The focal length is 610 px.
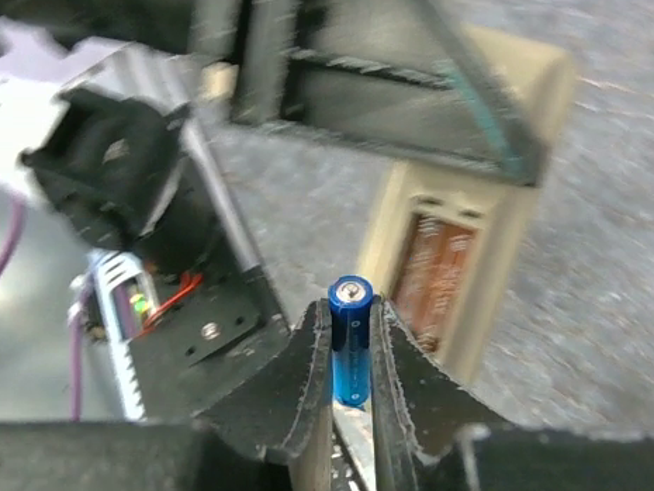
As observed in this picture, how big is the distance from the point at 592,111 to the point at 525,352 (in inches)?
7.18

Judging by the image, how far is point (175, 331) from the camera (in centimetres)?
44.6

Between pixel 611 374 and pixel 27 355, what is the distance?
434mm

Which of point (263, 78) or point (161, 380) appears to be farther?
point (161, 380)

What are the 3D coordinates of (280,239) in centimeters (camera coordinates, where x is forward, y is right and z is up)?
(46.2, -3.4, 0.4)

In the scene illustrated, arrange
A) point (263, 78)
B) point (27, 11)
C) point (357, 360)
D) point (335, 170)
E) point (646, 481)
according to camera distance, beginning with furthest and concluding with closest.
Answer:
point (335, 170)
point (27, 11)
point (263, 78)
point (357, 360)
point (646, 481)

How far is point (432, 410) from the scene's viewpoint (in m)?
0.080

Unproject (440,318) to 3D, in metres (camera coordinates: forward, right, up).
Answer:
(0.194, 0.037, -0.023)

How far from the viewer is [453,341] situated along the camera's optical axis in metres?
0.193

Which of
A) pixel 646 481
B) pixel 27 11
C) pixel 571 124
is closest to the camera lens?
pixel 646 481

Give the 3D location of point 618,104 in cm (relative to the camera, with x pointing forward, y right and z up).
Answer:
(41.0, 20.2, 9.8)

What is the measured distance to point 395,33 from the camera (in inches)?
6.95

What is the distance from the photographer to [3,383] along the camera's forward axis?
495 millimetres

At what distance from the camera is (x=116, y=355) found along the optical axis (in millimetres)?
463

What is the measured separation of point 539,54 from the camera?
17.6 cm

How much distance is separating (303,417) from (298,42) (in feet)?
0.417

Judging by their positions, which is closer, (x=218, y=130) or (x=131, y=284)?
(x=131, y=284)

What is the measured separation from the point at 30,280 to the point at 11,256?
0.042m

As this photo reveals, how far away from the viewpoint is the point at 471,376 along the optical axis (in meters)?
0.199

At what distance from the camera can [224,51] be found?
6.76 inches

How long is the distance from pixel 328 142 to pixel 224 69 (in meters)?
0.036

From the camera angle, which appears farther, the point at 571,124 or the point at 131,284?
the point at 131,284

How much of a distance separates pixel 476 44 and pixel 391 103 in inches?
1.25
